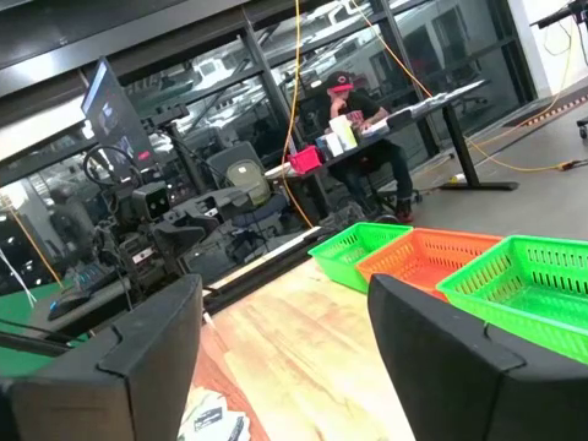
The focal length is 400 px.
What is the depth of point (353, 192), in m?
3.417
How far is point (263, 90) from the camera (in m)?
3.478
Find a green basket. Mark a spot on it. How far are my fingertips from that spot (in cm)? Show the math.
Where the fingertips would meet: pixel (291, 288), depth ≈ 10.9 cm
Green basket: pixel (353, 245), depth ≈ 70.2 cm
Ahead = object depth − fingertip depth = 70.2 − 10.9 = 59.3 cm
Right of the fingertips ≈ 16.6 cm
Down from the fingertips ≈ 2.6 cm
Total distance = √(ahead² + right² + down²) = √(59.3² + 16.6² + 2.6²) = 61.6 cm
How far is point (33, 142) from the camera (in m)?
2.909
